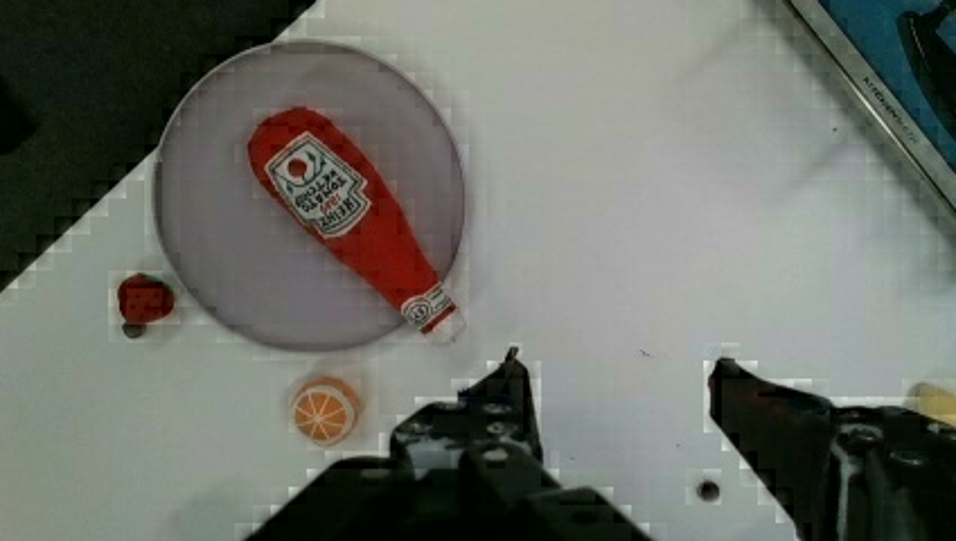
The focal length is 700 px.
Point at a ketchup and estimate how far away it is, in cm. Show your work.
Location: (355, 222)
Endpoints: (264, 121), (463, 320)
Span in the image = √((463 − 264)² + (320 − 121)²) = 281 px
True span ≈ 21.1 cm
Distance = focal length × true span / span in the image = 700 × 21.1 / 281 = 52.6 cm
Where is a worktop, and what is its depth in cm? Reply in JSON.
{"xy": [632, 190], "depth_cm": 55.4}
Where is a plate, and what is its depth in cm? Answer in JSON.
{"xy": [215, 280], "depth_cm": 55.1}
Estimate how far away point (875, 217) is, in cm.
55.7
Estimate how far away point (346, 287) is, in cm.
55.4
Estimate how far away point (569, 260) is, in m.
0.556
